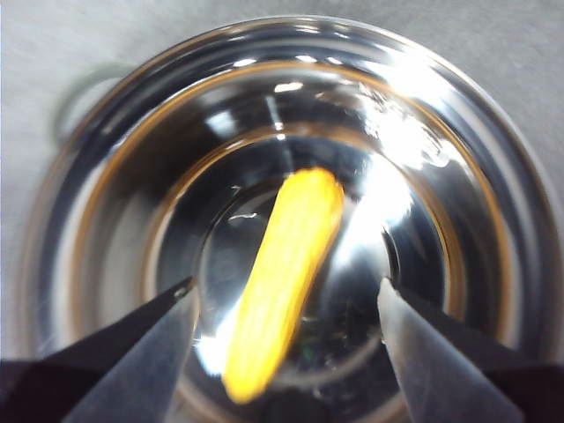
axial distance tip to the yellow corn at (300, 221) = 8.6 cm
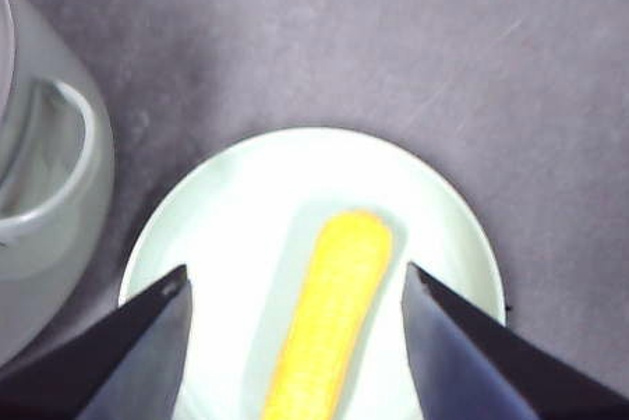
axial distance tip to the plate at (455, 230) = 18.9 cm
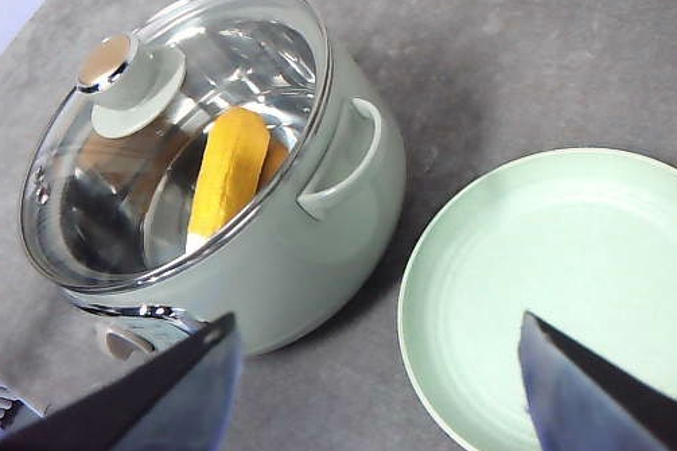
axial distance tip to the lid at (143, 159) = 34.7 cm
